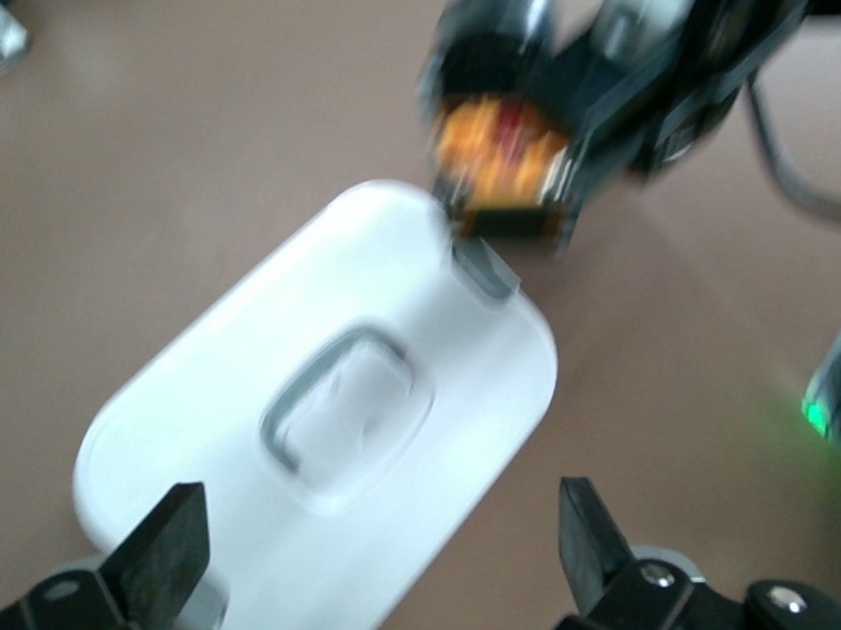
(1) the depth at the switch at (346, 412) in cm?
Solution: 43.9 centimetres
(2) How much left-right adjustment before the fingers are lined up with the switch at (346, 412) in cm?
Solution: Left by 4.8 centimetres
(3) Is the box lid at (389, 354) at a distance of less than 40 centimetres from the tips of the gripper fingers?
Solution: Yes
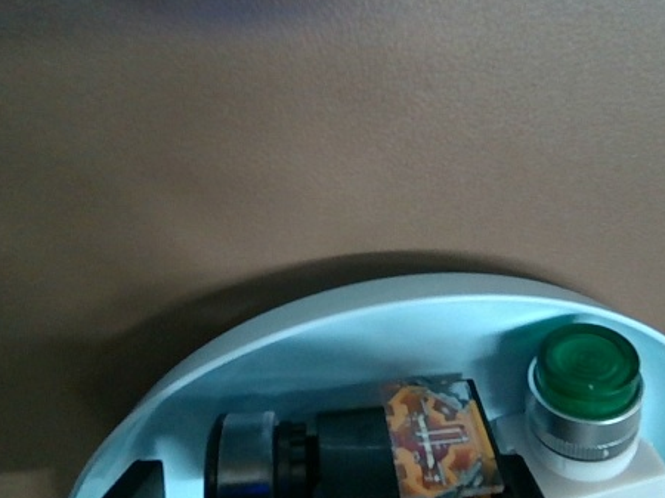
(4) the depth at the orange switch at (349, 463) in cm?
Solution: 12.8 centimetres
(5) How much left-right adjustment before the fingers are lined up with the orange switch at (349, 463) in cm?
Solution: Right by 0.6 centimetres
